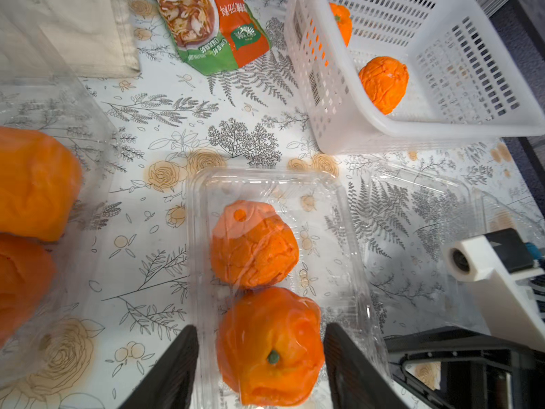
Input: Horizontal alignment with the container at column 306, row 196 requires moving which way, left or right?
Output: right
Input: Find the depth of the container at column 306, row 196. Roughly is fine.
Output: 26 cm
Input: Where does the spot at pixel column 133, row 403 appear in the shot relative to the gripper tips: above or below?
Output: below
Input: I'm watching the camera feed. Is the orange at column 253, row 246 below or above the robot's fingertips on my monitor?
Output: above
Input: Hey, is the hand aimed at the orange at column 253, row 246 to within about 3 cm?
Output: yes
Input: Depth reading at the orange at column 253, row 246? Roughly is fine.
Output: 17 cm
